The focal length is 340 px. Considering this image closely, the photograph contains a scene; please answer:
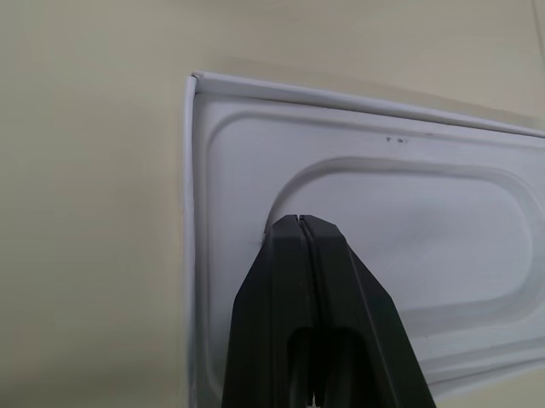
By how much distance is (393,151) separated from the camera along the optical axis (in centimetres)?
11.6

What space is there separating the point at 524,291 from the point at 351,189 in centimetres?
8.3

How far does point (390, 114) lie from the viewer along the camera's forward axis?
0.382ft

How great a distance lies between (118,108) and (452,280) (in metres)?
0.120

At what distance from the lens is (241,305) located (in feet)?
0.209

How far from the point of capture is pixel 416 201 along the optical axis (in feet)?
0.384

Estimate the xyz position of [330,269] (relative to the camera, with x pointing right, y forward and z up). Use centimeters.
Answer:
(1.2, 6.6, -1.3)

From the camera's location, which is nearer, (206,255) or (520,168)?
(206,255)

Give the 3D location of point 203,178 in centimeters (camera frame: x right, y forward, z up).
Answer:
(-1.8, 9.1, 0.7)

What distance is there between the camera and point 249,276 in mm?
69

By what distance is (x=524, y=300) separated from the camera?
126mm

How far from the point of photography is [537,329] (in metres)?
0.123

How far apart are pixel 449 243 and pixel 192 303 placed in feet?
0.301

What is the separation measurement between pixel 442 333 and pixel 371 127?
7.2 centimetres

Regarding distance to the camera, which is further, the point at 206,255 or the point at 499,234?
the point at 499,234

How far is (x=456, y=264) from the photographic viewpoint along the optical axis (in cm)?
11.8

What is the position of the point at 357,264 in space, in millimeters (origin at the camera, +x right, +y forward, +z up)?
(19, 70, -13)

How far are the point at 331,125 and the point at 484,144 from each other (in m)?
0.069

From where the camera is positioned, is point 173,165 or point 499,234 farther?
point 499,234

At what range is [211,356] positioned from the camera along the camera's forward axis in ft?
0.269

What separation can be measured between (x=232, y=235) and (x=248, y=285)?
0.026 m
